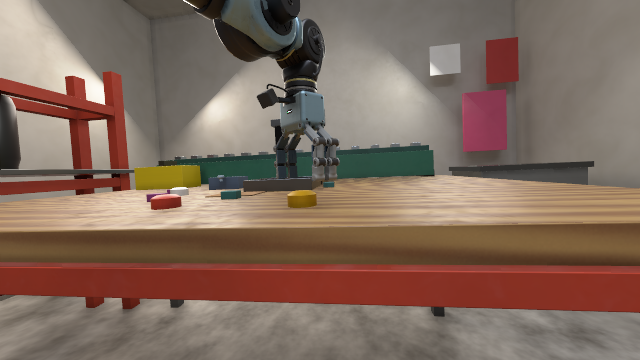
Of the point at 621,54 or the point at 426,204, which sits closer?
the point at 426,204

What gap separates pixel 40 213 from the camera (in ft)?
1.669

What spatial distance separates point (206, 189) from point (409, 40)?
3.053 m

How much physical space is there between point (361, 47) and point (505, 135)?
2.008m

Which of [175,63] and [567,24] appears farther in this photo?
[175,63]

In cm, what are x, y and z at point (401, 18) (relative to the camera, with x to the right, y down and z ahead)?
(102.6, -203.4, 291.6)

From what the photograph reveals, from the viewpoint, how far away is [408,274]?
24.7 centimetres

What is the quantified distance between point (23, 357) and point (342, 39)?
12.440ft

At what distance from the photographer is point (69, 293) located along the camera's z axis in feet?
0.996

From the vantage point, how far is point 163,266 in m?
0.290

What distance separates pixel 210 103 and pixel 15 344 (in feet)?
9.296

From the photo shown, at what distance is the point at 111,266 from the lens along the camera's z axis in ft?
0.977

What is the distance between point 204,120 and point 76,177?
6.166 ft

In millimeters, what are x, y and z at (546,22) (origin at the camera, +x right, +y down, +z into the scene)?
(2277, -1583, 2328)

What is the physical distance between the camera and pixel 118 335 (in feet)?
4.476

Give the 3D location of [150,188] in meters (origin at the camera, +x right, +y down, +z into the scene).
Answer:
(-0.970, 0.049, 1.325)

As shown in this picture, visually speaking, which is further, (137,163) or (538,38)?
(137,163)

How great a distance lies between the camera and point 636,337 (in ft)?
3.827

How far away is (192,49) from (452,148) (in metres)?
3.790

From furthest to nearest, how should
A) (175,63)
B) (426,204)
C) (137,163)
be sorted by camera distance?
1. (175,63)
2. (137,163)
3. (426,204)

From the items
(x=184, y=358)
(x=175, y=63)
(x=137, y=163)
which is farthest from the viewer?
(x=175, y=63)

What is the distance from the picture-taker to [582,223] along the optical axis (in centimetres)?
23.7

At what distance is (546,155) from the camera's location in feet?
7.851
